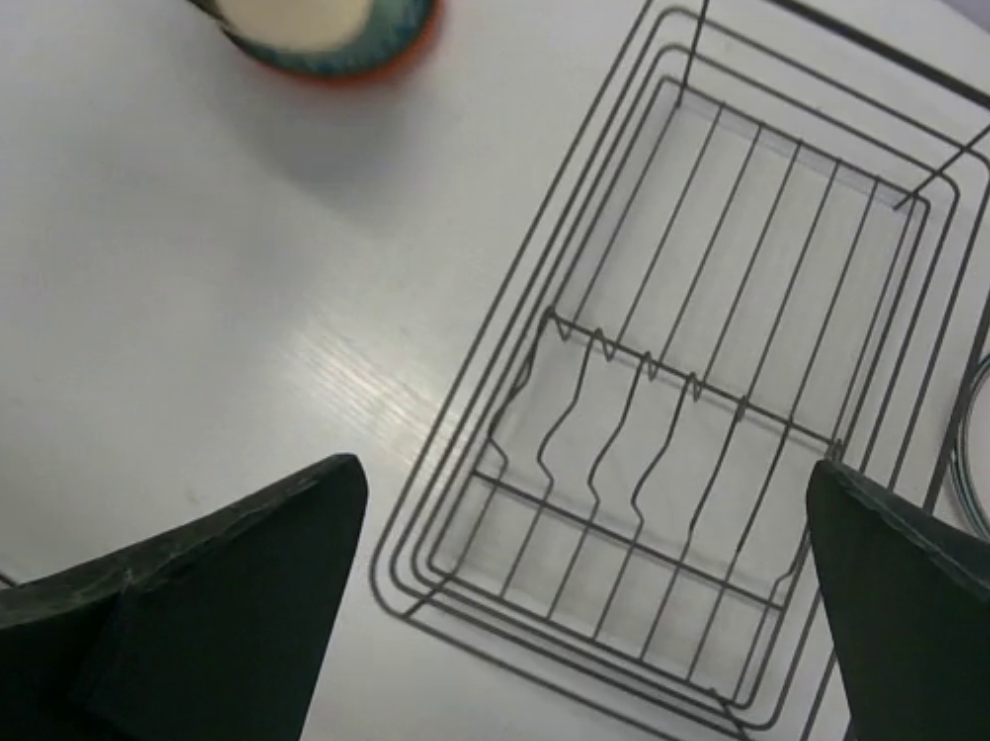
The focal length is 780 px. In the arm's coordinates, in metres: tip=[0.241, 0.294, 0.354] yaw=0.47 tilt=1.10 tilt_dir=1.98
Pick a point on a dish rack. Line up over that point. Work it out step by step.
Dish rack: at (645, 374)
Going straight down, the gripper lands at: (539, 533)
Offset right in the picture ~ 0.066 m
Offset up in the picture ~ 0.104 m
Picture right, in the arm's axes = (cos(yaw), sin(yaw)) = (cos(0.47), sin(0.47)) = (0.892, 0.453)
Picture up, in the arm's axes = (-sin(yaw), cos(yaw)) = (-0.453, 0.892)
Move = offset right * picture right + offset up * picture up = 0.066 * (0.892, 0.453) + 0.104 * (-0.453, 0.892) = (0.012, 0.123) m
New position = tip + move = (0.241, 0.294) + (0.012, 0.123) = (0.253, 0.417) m
Length of the move = sqrt(0.012**2 + 0.123**2) = 0.124 m
Lined up before moving (within 0.02 m)? 0.124 >= 0.02, so no
